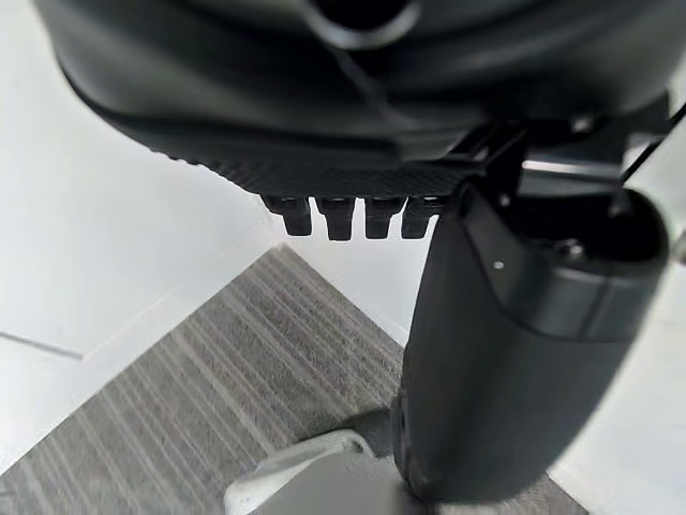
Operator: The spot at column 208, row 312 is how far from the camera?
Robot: 0.661 meters.
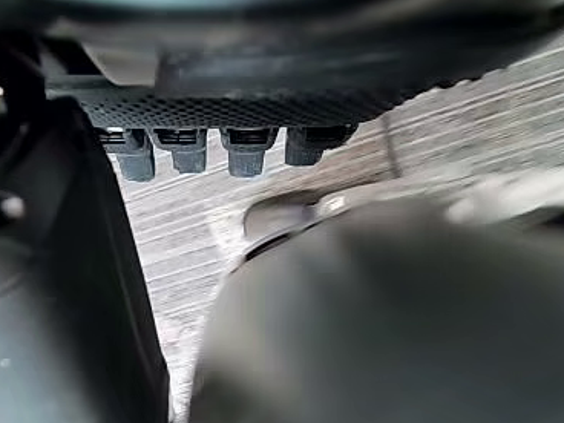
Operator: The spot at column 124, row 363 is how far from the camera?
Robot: 0.059 meters.
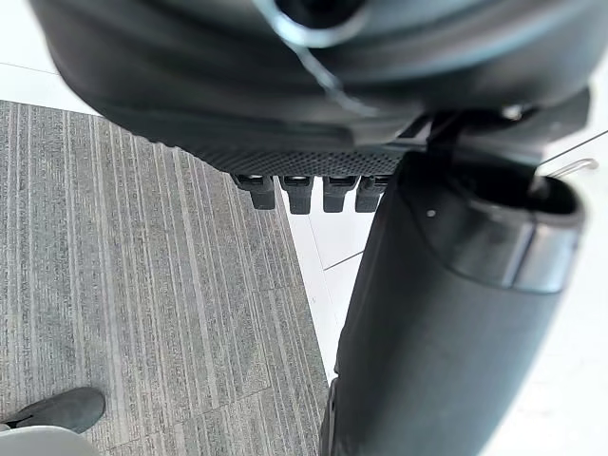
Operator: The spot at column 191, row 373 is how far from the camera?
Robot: 0.580 meters.
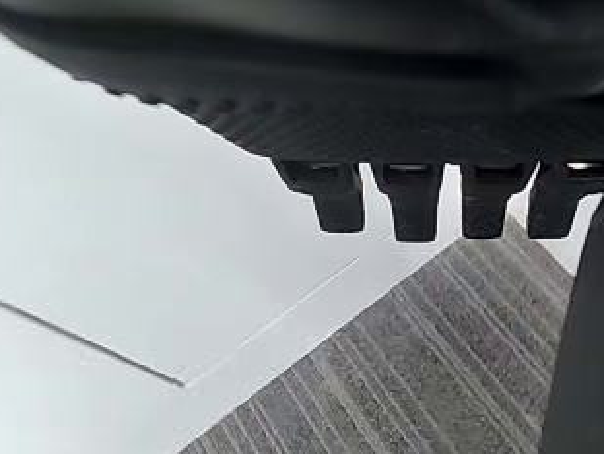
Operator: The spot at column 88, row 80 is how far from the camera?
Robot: 0.072 meters.
